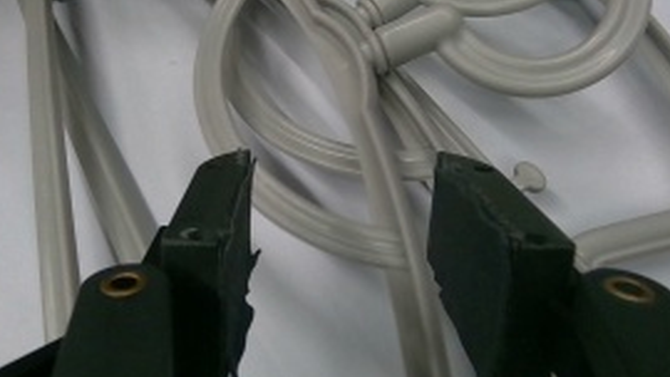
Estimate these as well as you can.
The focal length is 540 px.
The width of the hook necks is 0.014 m.
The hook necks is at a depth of 0.174 m.
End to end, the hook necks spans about 0.030 m.
